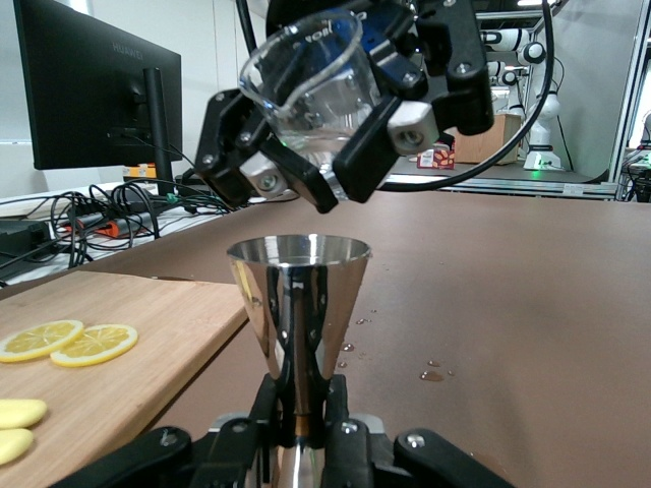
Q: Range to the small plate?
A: I can't spot any small plate.
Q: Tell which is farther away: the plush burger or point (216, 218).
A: I don't see the plush burger anywhere in the frame.
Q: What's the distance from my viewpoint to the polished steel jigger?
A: Around 11.4 cm
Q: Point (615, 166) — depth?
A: Around 179.7 cm
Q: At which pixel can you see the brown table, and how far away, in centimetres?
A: (529, 305), 43.7 cm
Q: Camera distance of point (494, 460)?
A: Around 22.4 cm
